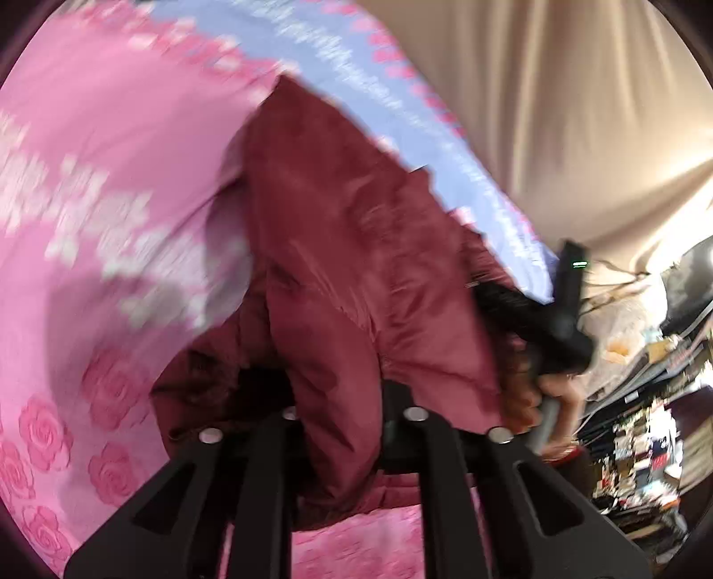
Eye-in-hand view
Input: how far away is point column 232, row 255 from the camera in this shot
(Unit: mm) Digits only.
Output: 157
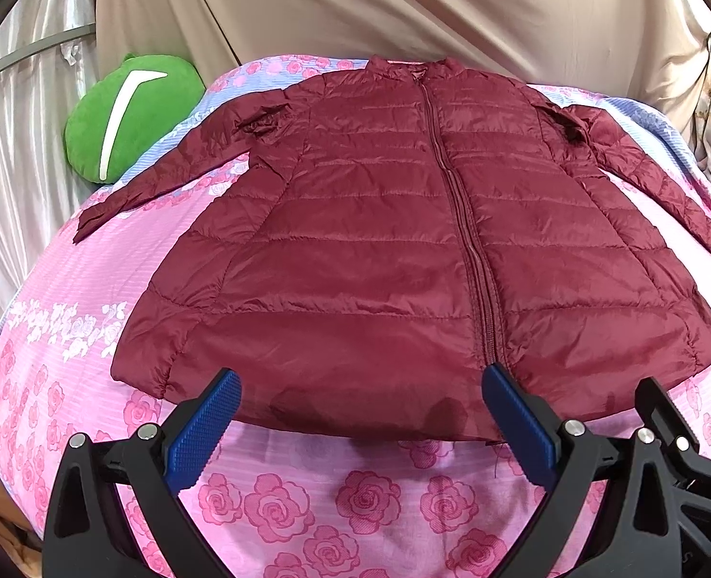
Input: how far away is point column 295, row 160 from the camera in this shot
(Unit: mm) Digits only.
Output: 325
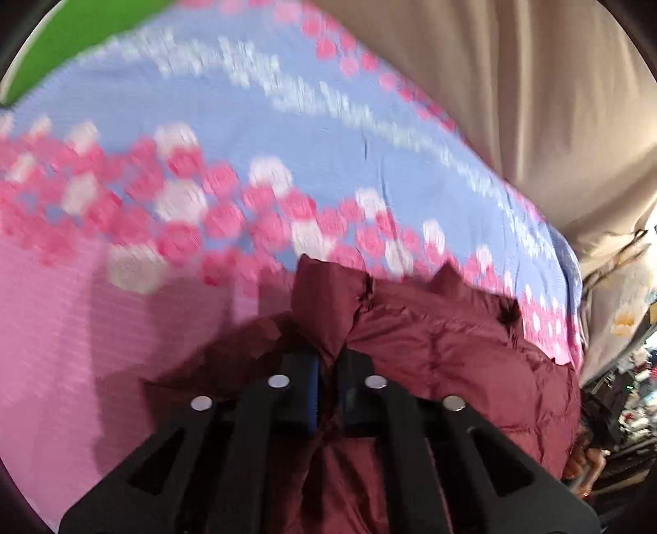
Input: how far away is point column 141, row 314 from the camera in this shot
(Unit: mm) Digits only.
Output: 113
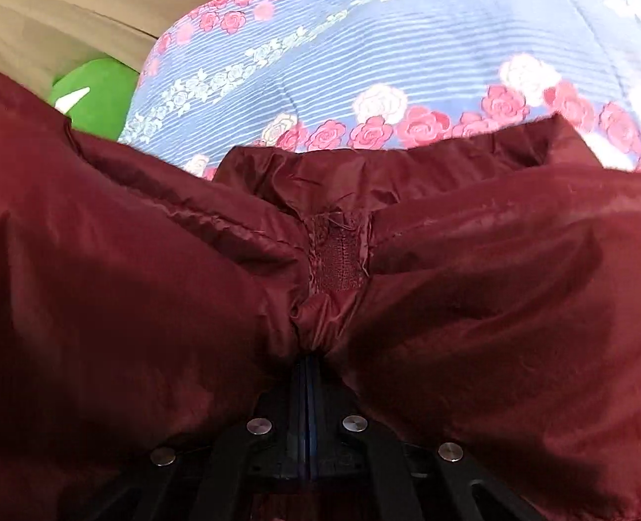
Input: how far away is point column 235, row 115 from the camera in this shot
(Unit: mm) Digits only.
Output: 284
